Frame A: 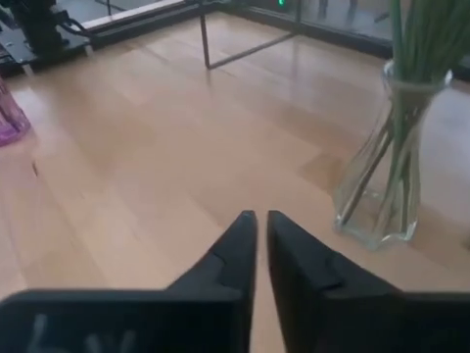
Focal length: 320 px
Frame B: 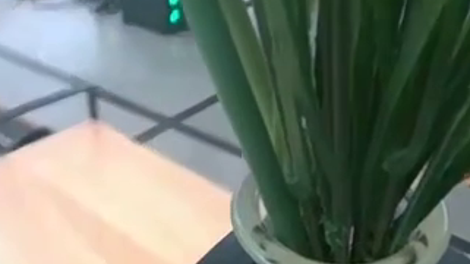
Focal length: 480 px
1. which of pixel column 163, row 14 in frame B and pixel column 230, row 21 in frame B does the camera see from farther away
Pixel column 163, row 14 in frame B is the more distant one.
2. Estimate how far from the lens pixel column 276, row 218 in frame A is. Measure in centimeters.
That's 9.8 cm.
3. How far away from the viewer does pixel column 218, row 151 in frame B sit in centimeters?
Looks like 223.8 cm.
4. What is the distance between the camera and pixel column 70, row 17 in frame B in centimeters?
Around 360.2 cm.
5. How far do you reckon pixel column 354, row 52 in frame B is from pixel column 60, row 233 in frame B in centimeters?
About 27.7 cm, straight-line.
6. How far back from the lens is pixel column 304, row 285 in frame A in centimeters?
That's 6.8 cm.
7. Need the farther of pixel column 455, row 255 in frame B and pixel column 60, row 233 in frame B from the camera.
Pixel column 60, row 233 in frame B, I'd say.
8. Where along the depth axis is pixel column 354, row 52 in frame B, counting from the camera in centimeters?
Somewhere near 6.8 cm.
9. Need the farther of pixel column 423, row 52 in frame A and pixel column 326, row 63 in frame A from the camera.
Farther: pixel column 326, row 63 in frame A
